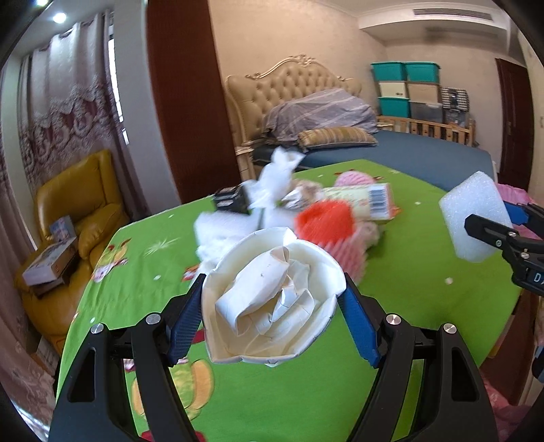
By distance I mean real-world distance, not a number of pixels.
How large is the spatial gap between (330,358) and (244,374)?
79mm

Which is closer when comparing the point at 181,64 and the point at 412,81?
the point at 181,64

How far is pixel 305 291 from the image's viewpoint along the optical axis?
108mm

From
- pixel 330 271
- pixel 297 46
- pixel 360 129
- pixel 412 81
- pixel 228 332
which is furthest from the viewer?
pixel 412 81

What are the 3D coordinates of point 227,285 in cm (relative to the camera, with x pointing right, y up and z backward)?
(-2.6, -3.3, -11.1)

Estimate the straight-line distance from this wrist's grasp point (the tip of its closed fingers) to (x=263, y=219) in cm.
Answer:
16.1

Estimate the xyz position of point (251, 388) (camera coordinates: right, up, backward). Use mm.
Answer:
(-19, -144, -143)

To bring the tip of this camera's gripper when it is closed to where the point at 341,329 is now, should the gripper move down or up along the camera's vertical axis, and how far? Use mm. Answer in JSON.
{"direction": "down", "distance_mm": 68}

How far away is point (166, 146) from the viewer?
2.172ft

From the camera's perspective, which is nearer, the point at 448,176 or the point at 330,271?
the point at 330,271

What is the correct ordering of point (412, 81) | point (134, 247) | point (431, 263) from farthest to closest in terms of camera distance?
1. point (412, 81)
2. point (134, 247)
3. point (431, 263)

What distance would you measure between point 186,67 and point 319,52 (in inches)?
96.14

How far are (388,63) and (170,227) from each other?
3.761m

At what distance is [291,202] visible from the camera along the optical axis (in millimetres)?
302

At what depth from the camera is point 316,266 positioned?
11.6cm

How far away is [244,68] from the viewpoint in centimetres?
171.8

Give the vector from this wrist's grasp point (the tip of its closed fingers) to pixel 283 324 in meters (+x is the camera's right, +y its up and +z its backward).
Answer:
(0.005, -0.015, 0.033)

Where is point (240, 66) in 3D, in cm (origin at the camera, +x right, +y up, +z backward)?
(-33.9, 162.1, -169.0)

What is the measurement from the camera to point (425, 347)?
55 millimetres

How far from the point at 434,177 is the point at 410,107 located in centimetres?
268.4

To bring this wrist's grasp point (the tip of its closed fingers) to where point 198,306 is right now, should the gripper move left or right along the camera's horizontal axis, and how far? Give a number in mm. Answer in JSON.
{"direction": "left", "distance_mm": 37}

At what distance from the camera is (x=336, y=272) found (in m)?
0.109

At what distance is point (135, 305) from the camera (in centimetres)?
24.0

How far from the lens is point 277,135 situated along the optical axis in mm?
1687

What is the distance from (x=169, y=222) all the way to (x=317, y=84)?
97.04 inches

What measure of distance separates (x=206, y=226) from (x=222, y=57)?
2148mm

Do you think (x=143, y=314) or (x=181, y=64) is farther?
(x=181, y=64)
